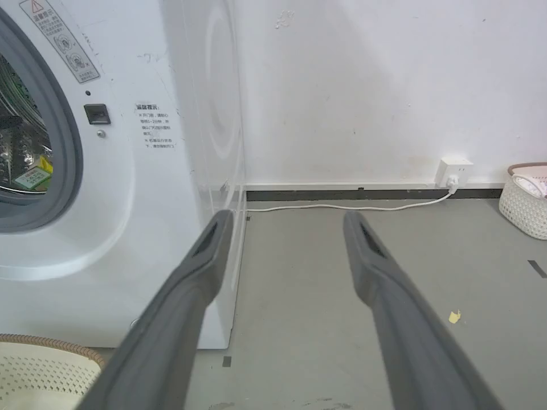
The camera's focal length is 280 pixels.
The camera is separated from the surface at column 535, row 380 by 0.501 m.
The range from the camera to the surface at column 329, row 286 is 0.703 m.
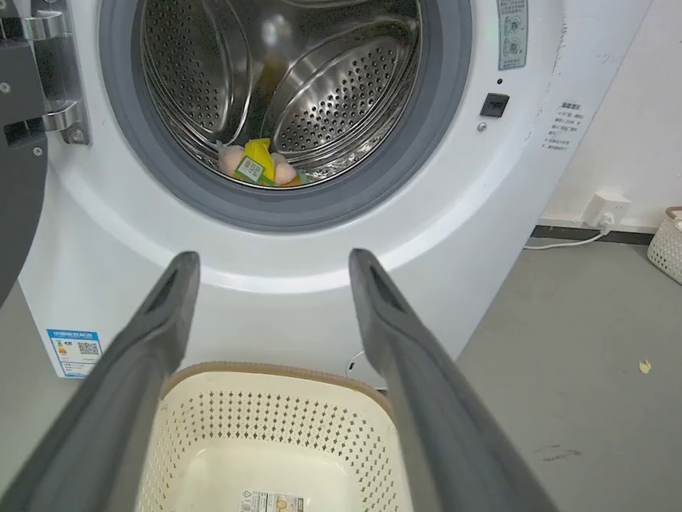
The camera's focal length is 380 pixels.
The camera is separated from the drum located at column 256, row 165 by 0.526 m.
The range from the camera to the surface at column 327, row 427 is 0.528 m.
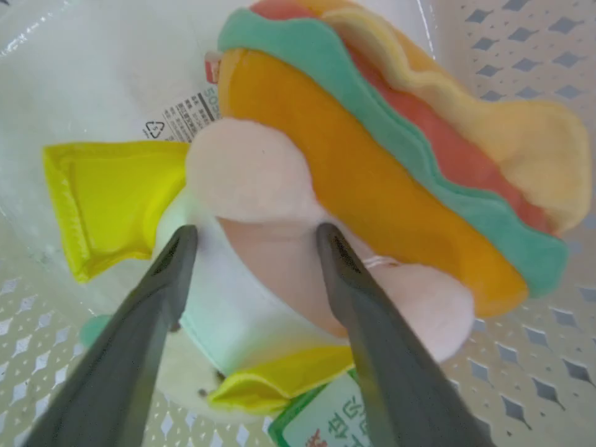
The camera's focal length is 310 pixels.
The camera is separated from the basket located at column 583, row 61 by 0.110 m.
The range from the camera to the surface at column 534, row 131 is 0.087 m.
